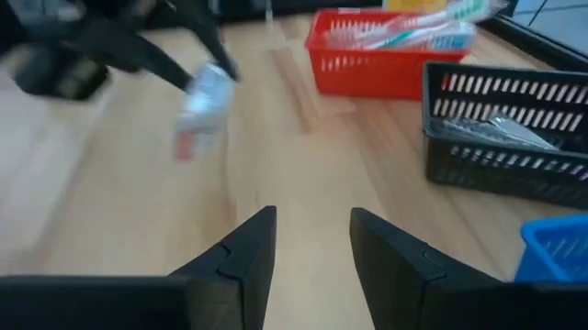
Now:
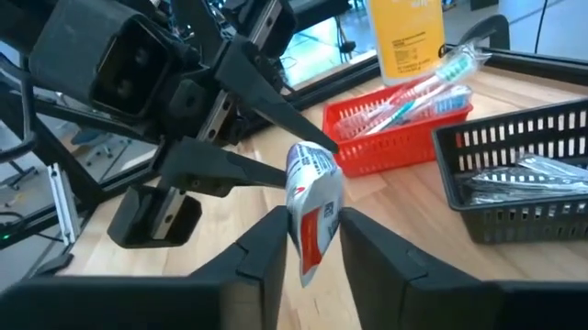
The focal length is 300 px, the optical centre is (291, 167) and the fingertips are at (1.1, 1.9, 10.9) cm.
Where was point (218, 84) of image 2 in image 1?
out of view
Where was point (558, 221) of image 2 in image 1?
[511, 173]
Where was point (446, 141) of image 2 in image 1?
[433, 78]
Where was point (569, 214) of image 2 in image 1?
[524, 168]
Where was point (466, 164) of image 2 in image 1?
[441, 109]
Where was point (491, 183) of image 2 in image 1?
[459, 130]
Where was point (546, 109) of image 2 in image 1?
[536, 73]
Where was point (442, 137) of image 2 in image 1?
[431, 73]
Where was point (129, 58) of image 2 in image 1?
out of view
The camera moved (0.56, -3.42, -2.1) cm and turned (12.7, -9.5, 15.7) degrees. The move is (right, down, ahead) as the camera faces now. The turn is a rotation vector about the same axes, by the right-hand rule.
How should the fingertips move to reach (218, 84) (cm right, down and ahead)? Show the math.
Match in image 1: out of view, so can't triangulate
Depth by eye: about 18.1 cm
Right of the camera = (x - centre x) * depth / focal length = (218 - 291) * 18.1 / 300 = -4.4 cm
Down from the camera = (y - centre y) * depth / focal length = (84 - 167) * 18.1 / 300 = -5.0 cm
Offset = (right, down, depth) - fingertips = (-4.4, -5.0, 18.1) - (1.1, 1.9, 10.9) = (-5.5, -6.9, 7.2) cm
Between the fingers? no
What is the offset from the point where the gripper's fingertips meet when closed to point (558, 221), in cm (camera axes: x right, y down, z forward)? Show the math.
Match in image 1: (511, 173)
Lens distortion: small
Corrected for the turn = (511, 173) rotated by (-12.7, 9.5, -15.7) degrees = (602, 168)
Shift in y = 168 - 221 = -53 px
Pixels from centre = 168 - 167 = 1 px
Depth = (focal length * move down - pixels from centre * move ahead) / shift = (300 * (-3.42) - 1 * (-2.1)) / (-53) = (-1026 - (-2.1)) / (-53) = -1023.9 / (-53) = 19.3 cm
Right of the camera: about 17.4 cm
Down from the camera: about 3.5 cm
Offset = (right, down, depth) - fingertips = (17.4, 3.5, 19.3) - (1.1, 1.9, 10.9) = (16.3, 1.6, 8.4) cm
Between the fingers? no
